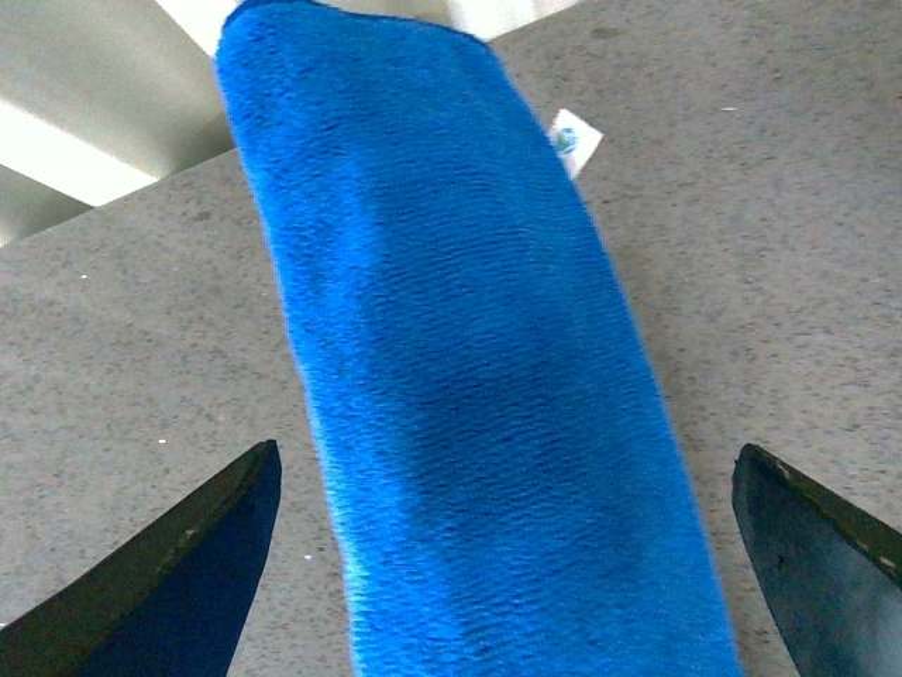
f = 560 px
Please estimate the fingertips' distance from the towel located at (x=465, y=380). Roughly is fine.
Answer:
about 4 cm
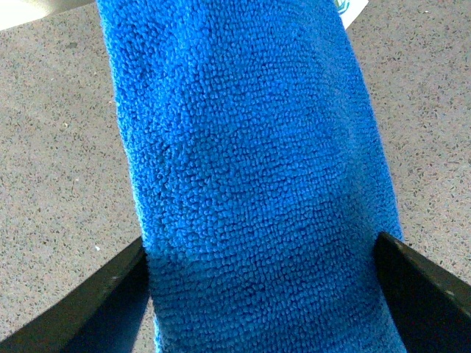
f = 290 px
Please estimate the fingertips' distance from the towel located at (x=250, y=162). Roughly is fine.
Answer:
about 3 cm
